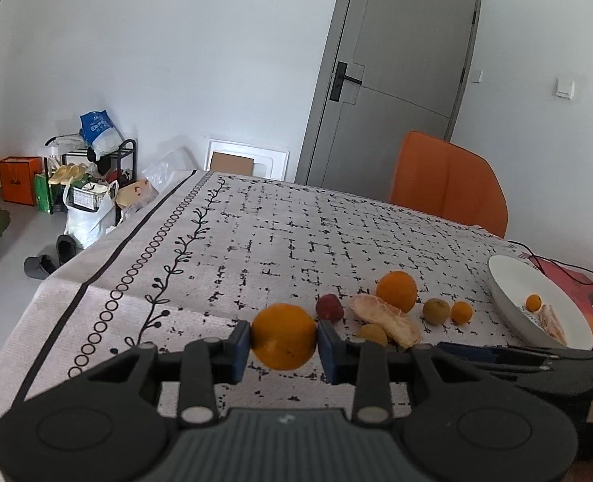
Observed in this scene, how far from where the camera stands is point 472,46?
134.4cm

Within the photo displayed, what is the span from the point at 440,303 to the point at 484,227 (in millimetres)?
742

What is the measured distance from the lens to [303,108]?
62.40 inches

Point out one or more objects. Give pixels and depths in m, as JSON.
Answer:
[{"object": "white plate", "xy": [506, 278], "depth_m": 0.361}, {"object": "worktop", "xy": [289, 237], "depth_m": 0.352}]

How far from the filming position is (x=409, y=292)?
25.5 cm

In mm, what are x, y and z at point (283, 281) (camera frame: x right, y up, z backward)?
(-12, -37, -271)

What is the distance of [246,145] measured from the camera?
5.463 feet

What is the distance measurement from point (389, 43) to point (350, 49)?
0.238 meters

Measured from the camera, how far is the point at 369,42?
4.581 ft

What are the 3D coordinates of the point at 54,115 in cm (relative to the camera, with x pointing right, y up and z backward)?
(-165.7, 90.5, -142.5)

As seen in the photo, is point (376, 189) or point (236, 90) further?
point (376, 189)

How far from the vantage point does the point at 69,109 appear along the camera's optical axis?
4.699 ft

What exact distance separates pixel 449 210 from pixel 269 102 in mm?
1169

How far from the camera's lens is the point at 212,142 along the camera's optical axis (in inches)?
64.32

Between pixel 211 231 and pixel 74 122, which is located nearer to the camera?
pixel 211 231

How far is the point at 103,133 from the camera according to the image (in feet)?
4.601

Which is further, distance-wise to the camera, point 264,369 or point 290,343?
point 264,369

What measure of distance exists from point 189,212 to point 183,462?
347mm
